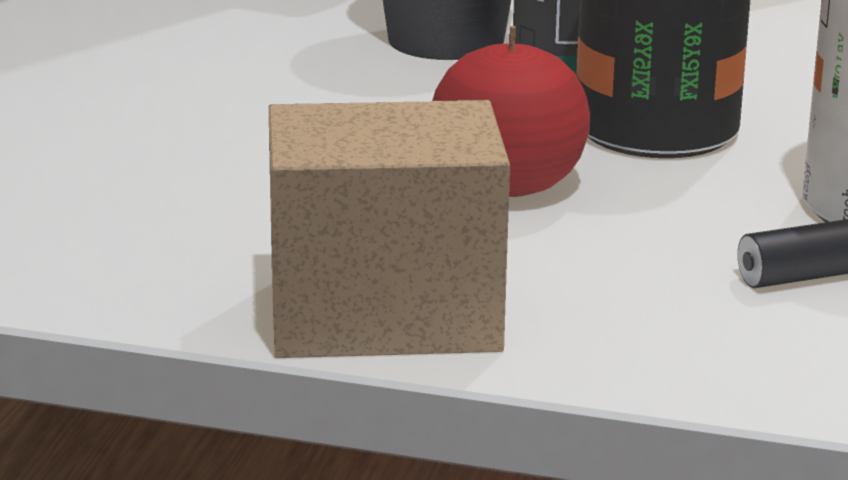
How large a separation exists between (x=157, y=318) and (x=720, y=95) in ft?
0.915

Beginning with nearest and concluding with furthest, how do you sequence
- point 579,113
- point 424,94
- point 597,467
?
point 597,467 < point 579,113 < point 424,94

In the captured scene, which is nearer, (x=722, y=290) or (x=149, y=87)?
(x=722, y=290)

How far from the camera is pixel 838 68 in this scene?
0.801 metres

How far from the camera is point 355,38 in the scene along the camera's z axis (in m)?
1.031

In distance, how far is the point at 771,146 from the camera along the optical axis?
0.907m

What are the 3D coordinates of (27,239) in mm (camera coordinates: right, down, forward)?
(-157, 0, 809)

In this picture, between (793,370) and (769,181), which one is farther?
(769,181)

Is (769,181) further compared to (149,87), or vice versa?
(149,87)

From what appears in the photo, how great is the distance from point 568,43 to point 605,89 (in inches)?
3.24

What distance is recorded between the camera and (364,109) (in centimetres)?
74.1

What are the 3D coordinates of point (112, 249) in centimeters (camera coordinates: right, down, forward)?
(-12.2, 0.4, 80.2)

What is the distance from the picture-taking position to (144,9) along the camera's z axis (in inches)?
42.07

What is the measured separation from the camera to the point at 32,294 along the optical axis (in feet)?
2.511

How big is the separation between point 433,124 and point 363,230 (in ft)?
0.169

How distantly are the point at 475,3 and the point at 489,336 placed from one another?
0.998ft

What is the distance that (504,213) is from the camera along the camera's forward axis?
2.312 ft

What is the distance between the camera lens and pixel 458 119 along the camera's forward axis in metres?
0.733

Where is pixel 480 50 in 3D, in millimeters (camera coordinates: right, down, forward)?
(23, -78, 841)

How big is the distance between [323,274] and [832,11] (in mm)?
236

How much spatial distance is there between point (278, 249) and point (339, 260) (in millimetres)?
21

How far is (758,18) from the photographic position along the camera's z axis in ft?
3.502

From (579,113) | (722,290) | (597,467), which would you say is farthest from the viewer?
(579,113)
